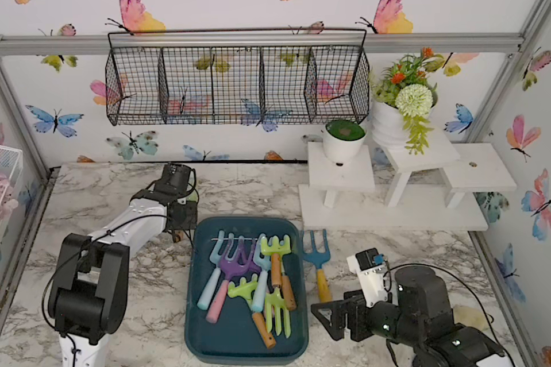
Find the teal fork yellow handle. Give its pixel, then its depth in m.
(323, 285), 0.984 m
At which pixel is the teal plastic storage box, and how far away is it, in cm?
(258, 316), 92.3 cm
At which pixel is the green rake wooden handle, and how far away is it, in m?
(273, 246), 1.045 m
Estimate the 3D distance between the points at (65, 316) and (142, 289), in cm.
40.8
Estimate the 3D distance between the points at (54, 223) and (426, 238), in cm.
95.1
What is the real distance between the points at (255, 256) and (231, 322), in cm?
17.2
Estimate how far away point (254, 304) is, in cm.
92.2
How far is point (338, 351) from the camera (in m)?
0.905
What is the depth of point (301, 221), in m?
1.113
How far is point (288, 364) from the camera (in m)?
0.886
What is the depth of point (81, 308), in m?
0.584
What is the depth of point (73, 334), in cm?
60.0
